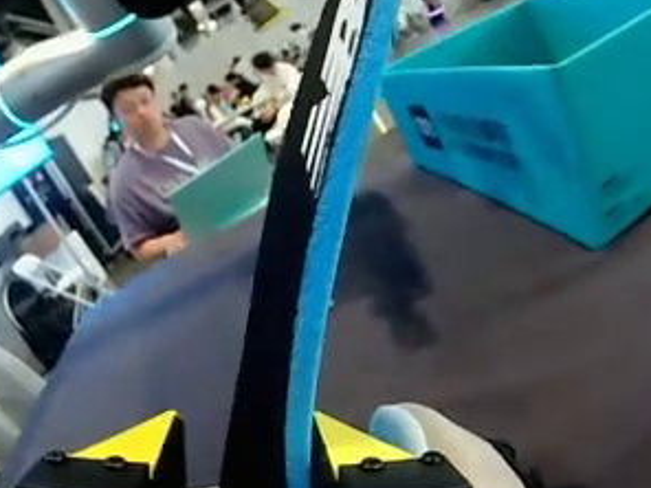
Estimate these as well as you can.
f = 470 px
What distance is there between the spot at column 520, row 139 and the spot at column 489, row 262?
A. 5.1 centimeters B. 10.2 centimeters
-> B.
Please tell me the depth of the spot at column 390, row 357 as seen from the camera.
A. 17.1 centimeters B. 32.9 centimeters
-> B.
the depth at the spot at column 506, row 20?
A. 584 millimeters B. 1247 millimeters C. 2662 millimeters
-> A.
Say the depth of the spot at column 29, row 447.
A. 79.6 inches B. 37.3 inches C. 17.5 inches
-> C.
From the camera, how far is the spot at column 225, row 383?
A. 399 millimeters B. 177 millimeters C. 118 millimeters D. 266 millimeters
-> A.
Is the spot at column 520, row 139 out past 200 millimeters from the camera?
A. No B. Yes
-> B.
